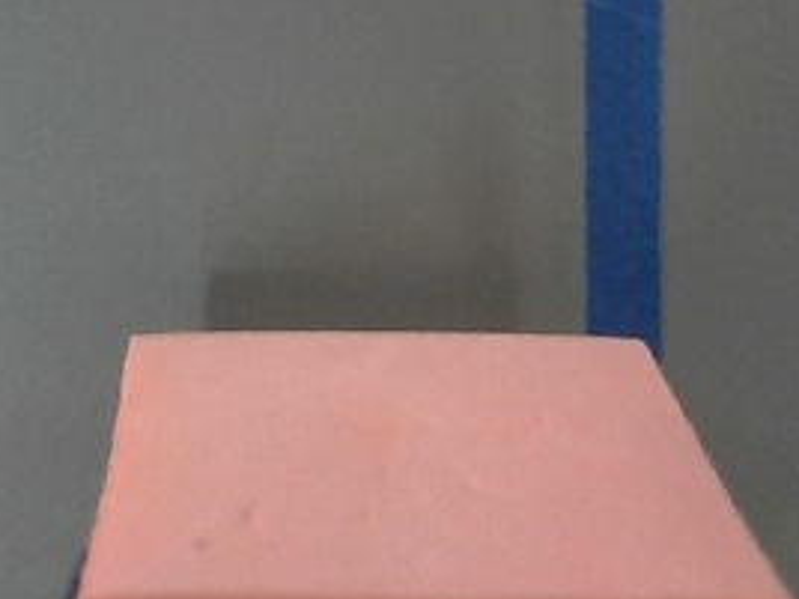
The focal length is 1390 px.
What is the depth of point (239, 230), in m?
0.186
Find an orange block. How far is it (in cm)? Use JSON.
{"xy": [409, 576], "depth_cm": 12.6}
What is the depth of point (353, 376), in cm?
15.8
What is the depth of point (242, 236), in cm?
18.6
